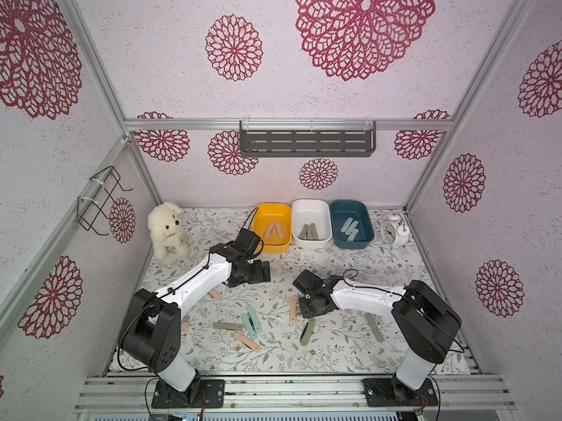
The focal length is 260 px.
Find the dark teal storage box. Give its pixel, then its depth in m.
(341, 211), 1.191 m
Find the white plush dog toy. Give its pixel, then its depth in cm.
(165, 230), 93.0 cm
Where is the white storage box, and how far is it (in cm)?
(307, 211), 121.7 cm
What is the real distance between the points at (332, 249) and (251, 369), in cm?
55.4
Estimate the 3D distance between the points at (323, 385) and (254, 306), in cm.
32.8
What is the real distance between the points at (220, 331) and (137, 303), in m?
0.465
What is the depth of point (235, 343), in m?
0.848
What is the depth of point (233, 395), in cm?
76.4
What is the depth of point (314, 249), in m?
1.094
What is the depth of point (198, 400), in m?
0.737
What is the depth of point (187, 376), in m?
0.625
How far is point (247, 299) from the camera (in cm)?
95.1
